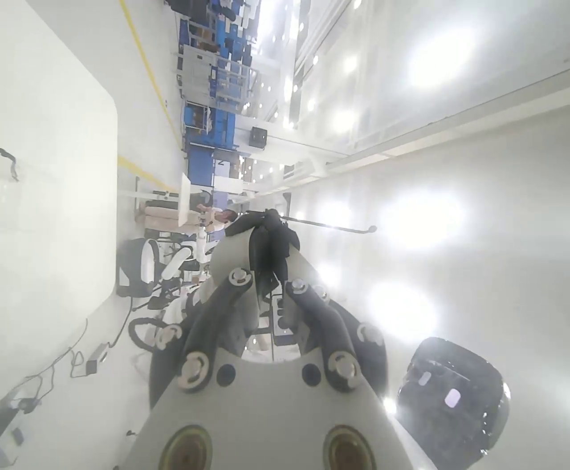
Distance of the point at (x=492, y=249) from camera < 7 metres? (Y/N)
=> Y
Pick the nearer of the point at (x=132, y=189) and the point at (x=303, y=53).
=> The point at (x=132, y=189)
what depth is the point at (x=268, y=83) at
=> ~7.2 metres
